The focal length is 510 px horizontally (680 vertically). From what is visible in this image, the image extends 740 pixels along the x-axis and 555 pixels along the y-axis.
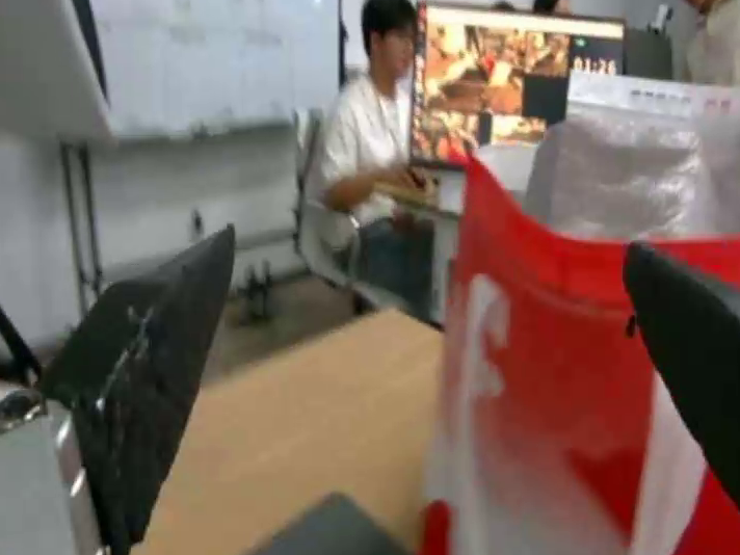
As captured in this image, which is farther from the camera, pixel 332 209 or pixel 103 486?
pixel 332 209

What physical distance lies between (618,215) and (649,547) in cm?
32.2

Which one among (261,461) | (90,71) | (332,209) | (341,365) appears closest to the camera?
(261,461)

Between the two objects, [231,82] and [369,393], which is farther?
[231,82]

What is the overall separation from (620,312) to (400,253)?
5.523ft

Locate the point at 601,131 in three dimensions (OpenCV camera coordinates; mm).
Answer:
(222, -105, 472)

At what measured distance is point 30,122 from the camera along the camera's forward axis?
147.5cm

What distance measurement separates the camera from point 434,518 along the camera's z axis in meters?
0.446

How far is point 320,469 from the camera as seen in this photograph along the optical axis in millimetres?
579

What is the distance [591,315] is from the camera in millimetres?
205

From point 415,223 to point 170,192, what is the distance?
1722 mm

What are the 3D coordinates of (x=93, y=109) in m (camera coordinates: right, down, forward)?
(-0.762, -0.349, 1.409)

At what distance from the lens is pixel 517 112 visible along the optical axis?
1.486m

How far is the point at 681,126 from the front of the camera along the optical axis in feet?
1.484

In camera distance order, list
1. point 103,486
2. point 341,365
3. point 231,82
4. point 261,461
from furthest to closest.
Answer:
point 231,82 > point 341,365 > point 261,461 > point 103,486

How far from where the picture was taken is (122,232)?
2.803 metres

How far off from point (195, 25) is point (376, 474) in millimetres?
2639

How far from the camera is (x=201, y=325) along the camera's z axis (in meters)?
0.112

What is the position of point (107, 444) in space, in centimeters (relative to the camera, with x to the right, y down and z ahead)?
(-4.0, 1.9, 7.9)

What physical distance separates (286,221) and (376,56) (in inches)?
60.12

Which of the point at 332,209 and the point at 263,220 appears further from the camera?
the point at 263,220

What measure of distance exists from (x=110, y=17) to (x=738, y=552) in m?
2.824

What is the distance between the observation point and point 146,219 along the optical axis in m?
2.879
